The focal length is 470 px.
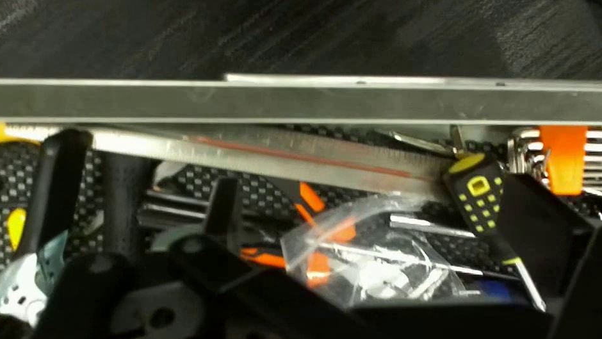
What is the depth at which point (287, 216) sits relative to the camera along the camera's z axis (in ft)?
0.905

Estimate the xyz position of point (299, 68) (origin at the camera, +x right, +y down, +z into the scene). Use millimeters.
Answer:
(-3, -189, 889)

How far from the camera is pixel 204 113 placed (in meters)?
0.241

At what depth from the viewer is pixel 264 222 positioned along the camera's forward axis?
0.273 metres

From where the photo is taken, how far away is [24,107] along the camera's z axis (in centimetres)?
23.3

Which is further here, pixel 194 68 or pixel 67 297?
pixel 194 68

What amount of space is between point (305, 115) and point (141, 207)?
0.106m

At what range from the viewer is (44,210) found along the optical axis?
23.5cm

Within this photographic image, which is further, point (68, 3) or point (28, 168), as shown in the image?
point (68, 3)

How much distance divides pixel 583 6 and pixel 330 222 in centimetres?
89.3

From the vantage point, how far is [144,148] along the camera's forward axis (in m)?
0.258

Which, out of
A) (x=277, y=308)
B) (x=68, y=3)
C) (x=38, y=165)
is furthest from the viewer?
(x=68, y=3)

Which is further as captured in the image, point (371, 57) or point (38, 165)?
point (371, 57)

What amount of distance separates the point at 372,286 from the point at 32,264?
0.181 m

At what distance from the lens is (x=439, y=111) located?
0.815 feet

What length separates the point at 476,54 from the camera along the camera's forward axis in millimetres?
904

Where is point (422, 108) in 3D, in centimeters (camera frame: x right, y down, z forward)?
(6.4, -3.2, 24.8)

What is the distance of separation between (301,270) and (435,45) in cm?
74.2

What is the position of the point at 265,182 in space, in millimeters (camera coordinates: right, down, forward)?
(-21, 8, 274)

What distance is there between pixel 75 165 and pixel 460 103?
0.206 meters

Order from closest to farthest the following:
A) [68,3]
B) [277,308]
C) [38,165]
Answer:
[277,308], [38,165], [68,3]

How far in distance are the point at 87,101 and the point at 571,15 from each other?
0.953 metres

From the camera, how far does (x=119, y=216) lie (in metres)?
0.258
